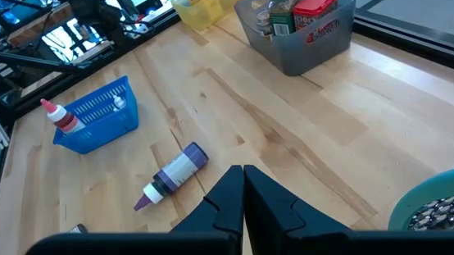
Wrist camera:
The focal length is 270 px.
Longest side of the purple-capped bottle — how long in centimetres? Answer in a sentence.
A ruler laid along the purple-capped bottle would read about 12.0 cm.

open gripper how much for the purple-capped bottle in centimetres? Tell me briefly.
The breadth of the purple-capped bottle is about 3.4 cm.

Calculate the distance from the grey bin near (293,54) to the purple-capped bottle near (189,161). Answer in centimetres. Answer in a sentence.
distance from the grey bin near (293,54) to the purple-capped bottle near (189,161) is roughly 22.4 cm

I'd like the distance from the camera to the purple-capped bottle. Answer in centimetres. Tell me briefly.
The scene depth at the purple-capped bottle is 36.1 cm.

